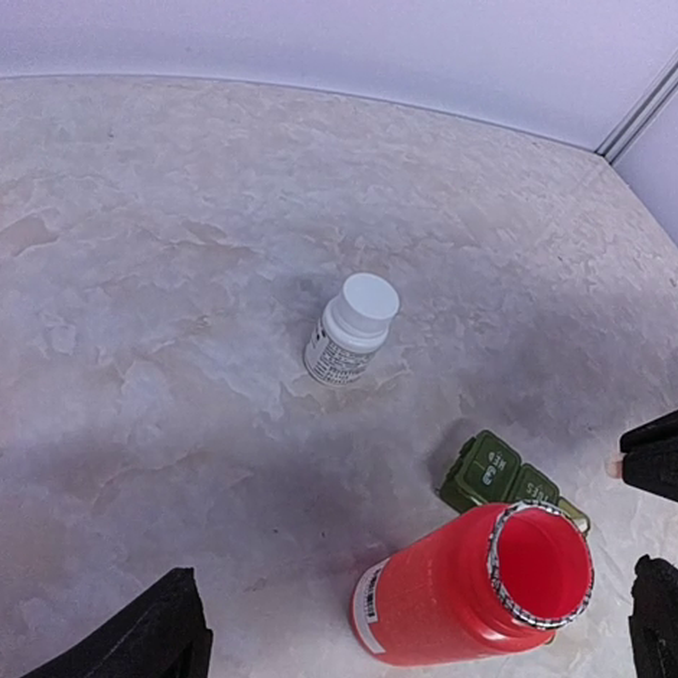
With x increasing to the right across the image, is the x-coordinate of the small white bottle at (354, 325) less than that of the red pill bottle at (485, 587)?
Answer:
yes
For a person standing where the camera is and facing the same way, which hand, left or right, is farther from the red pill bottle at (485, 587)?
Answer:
left
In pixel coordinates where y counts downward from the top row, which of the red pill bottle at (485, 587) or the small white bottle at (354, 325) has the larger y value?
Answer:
the red pill bottle
